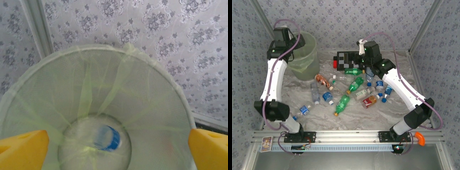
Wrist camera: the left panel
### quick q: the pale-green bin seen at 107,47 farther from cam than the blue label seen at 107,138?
no

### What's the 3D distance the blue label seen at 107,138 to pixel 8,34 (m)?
0.385 m

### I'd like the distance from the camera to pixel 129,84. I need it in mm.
313 mm

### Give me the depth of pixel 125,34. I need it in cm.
38.1 cm

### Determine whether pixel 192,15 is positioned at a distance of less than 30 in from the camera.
yes

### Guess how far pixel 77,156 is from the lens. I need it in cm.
39.1 cm

